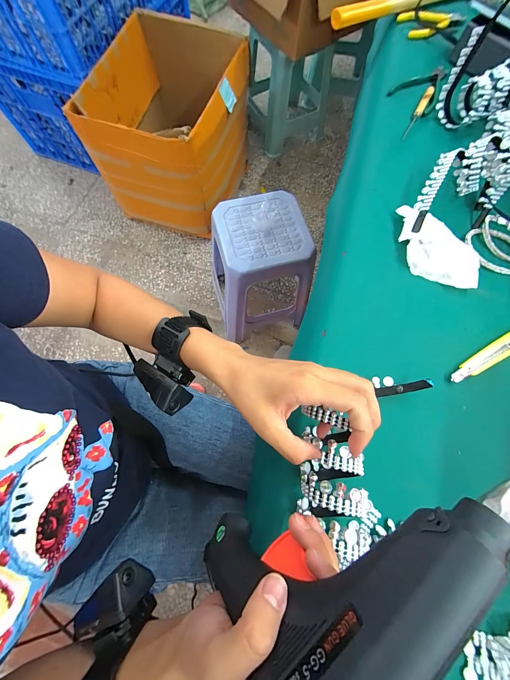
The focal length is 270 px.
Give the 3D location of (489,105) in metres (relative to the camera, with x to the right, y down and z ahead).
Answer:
(0.331, -0.331, 0.377)

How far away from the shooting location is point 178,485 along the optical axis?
430mm

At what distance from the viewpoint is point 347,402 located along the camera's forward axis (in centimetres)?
18.6

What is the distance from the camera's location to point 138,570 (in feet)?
0.701

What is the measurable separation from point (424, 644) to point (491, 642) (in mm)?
218

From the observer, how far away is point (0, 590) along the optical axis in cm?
16.5

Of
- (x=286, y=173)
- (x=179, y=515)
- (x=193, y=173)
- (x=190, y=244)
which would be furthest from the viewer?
(x=286, y=173)

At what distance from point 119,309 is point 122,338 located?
0.120 ft

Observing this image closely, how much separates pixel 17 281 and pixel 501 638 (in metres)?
0.480

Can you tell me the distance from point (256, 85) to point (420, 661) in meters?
1.978

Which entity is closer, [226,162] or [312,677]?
[312,677]

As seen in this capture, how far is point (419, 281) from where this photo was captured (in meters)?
0.330

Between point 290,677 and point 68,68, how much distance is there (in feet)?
5.017

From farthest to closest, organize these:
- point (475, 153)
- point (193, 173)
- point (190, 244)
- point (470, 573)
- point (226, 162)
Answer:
point (190, 244) → point (226, 162) → point (193, 173) → point (475, 153) → point (470, 573)

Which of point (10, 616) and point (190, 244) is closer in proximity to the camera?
point (10, 616)

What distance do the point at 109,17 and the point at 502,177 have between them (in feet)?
4.745

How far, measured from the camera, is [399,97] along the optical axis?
428 millimetres

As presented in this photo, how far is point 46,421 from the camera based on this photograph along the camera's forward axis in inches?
7.89

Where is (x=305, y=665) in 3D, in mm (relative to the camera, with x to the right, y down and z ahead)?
(23, 148, 121)

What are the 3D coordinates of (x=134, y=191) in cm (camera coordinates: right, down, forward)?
(-46.3, -57.2, 102.4)

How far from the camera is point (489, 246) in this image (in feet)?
1.144

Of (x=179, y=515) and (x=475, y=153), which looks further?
(x=179, y=515)

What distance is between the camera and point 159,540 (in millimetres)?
364
